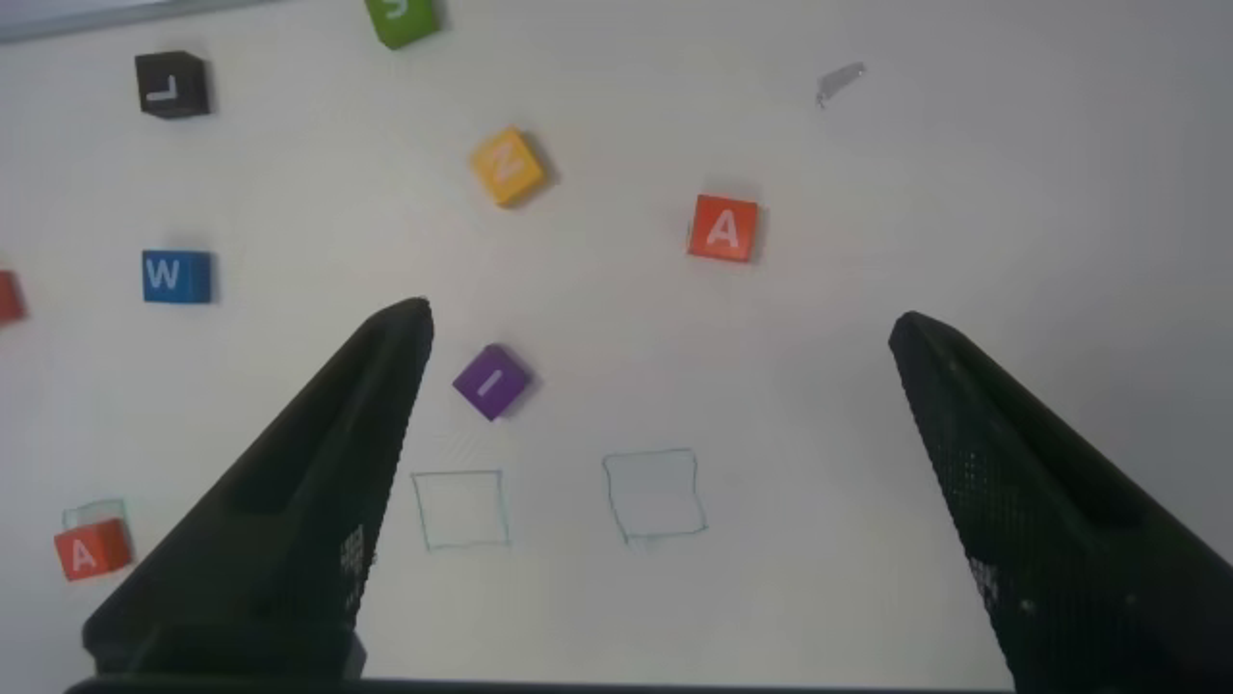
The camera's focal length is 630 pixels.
The span of the yellow block seen at <507, 166> from edge to edge is 2.9 centimeters.
Taking depth into account, the green square seen at <405, 29> and the yellow block seen at <507, 166> are 8.9 centimeters apart.
The purple block seen at <494, 378> is roughly 3.2 centimeters across.
The distance between the lens and the green square seen at <405, 29> is 31.9 centimeters.
